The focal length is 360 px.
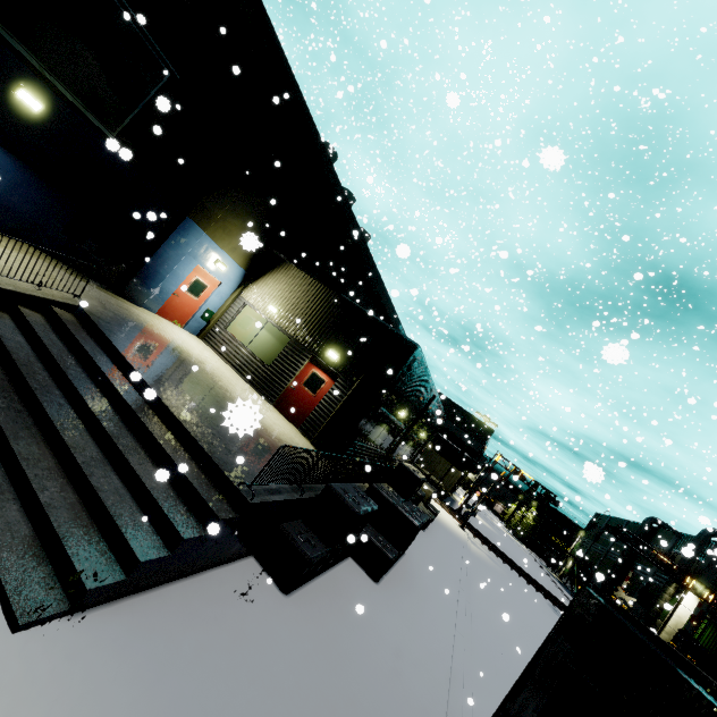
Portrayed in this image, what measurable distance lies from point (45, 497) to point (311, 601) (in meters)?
5.08

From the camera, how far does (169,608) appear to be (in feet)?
15.9

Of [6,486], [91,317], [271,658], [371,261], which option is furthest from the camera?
[371,261]

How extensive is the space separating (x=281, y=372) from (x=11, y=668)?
1116cm

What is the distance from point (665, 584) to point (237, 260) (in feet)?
170

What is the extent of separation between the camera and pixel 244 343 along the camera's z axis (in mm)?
15247

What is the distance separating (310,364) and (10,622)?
1089 centimetres

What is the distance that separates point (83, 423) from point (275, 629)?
4594 millimetres

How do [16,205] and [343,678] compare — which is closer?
[343,678]

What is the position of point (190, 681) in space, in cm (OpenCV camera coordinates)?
(-196, 373, 422)

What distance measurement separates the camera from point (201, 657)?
15.0 ft

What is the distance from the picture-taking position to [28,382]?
592cm

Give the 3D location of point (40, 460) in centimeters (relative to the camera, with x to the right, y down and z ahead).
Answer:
(-442, 140, 502)

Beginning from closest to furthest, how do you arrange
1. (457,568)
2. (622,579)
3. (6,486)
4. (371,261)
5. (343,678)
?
(6,486)
(343,678)
(457,568)
(371,261)
(622,579)

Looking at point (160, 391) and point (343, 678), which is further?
point (160, 391)

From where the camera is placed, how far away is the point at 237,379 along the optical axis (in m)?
13.8

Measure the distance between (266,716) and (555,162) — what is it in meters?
6.30

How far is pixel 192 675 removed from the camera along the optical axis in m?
4.30

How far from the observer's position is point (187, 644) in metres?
4.59

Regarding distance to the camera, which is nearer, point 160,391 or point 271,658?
point 271,658

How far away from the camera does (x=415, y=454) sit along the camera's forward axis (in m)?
27.1

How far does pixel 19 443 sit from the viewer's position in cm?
503

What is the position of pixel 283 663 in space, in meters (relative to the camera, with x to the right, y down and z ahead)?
(-1.13, 4.51, 5.41)
